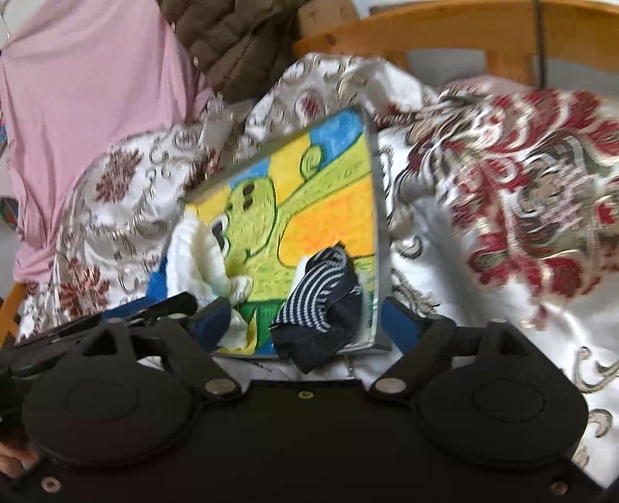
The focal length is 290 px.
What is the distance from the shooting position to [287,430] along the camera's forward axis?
4.9 cm

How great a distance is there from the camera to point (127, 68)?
698 millimetres

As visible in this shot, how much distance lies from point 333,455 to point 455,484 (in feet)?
0.074

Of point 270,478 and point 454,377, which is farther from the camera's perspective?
point 454,377

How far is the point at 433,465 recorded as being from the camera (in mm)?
38

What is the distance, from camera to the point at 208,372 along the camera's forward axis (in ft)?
0.216

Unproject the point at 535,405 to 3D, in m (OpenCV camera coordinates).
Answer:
(0.049, 0.033, 0.044)

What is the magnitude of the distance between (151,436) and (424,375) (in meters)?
0.064

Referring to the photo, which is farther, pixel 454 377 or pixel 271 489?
pixel 454 377

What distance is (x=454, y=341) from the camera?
0.082m

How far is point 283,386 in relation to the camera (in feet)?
0.210

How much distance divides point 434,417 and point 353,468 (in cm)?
2.0

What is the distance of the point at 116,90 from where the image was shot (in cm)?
70.8

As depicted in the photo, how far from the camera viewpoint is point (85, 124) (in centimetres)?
69.1

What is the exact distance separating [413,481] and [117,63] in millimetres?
1210

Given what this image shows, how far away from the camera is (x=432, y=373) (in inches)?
2.61

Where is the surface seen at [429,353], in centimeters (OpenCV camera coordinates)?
(3.2, 2.7, 7.5)

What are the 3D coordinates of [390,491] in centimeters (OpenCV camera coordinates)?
(1.2, 3.7, 3.4)

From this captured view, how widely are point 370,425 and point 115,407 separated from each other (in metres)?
0.053

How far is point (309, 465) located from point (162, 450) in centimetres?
2.7

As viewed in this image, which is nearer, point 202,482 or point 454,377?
point 202,482
